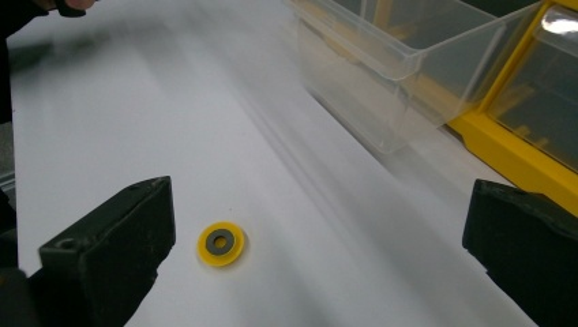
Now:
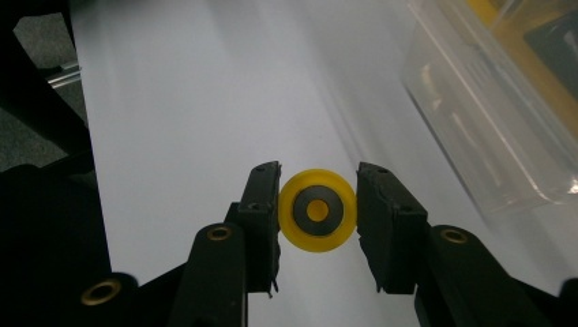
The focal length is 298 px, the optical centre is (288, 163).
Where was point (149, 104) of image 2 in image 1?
[83, 130]
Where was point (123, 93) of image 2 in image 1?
[57, 125]
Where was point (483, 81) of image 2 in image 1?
[337, 29]
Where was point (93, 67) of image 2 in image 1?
[28, 109]
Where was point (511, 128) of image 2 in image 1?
[360, 48]
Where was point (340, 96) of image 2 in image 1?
[259, 105]
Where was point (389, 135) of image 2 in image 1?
[302, 126]
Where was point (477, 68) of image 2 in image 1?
[332, 23]
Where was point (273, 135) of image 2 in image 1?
[202, 138]
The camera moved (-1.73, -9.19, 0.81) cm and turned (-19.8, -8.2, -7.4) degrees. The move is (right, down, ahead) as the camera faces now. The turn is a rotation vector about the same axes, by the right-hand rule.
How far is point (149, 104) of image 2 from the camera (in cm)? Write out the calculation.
Match in image 1: (83, 130)
Lens distortion: small
Without the rotation = (83, 130) rotated by (19.8, 8.2, 7.4) degrees = (134, -1)
Parallax in y = -1 - 104 = -105 px
Pixels from centre = -1 - 163 = -164 px
Depth = (focal length * move down - pixels from centre * move ahead) / parallax = (298 * (-9.19) - (-164) * 0.81) / (-105) = (-2738.62 - (-132.84)) / (-105) = -2605.78 / (-105) = 24.8 cm
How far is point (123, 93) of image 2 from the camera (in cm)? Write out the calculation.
Match in image 1: (57, 125)
Lens distortion: small
Without the rotation = (57, 125) rotated by (19.8, 8.2, 7.4) degrees = (109, -9)
Parallax in y = -9 - 93 = -102 px
Pixels from centre = -9 - 163 = -172 px
Depth = (focal length * move down - pixels from centre * move ahead) / parallax = (298 * (-9.19) - (-172) * 0.81) / (-102) = (-2738.62 - (-139.32)) / (-102) = -2599.3 / (-102) = 25.5 cm
